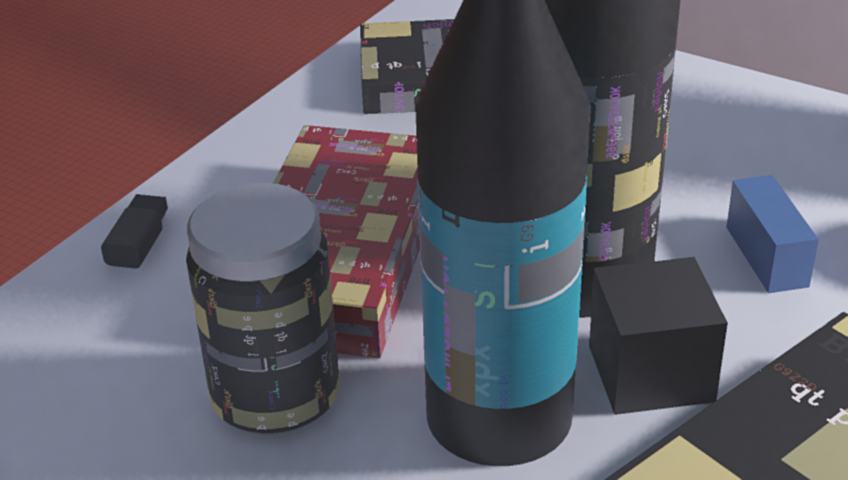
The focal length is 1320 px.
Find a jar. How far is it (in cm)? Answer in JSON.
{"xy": [263, 307], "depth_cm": 62.0}
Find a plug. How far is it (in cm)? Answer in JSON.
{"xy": [135, 232], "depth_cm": 79.1}
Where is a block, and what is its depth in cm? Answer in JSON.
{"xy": [771, 234], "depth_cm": 74.3}
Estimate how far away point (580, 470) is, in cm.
65.1
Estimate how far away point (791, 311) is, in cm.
74.3
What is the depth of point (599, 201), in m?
0.69
